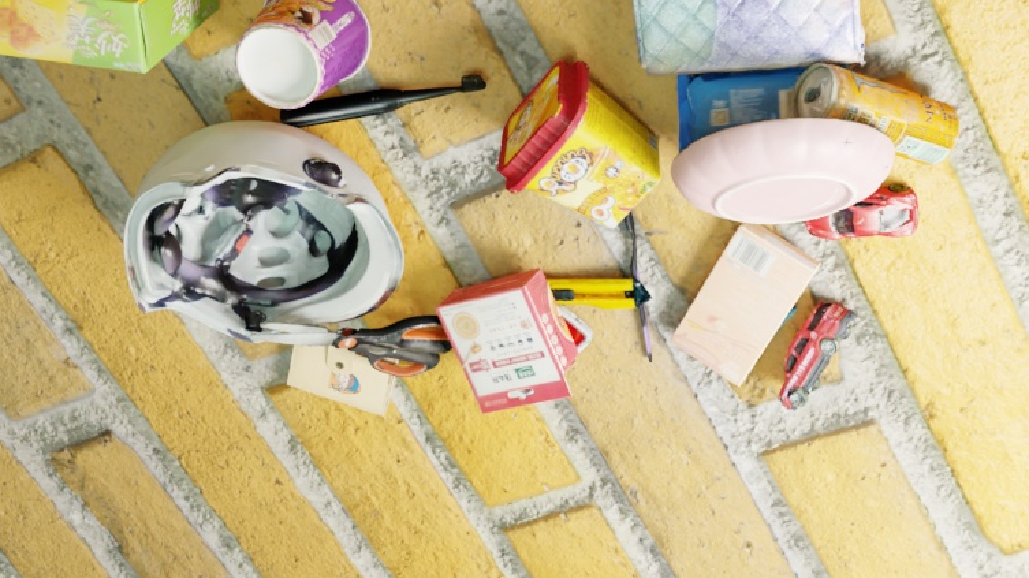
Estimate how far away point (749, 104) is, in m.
1.100
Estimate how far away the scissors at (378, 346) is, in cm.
128.0
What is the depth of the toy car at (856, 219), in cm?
117.0
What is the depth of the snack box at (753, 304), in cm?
123.1
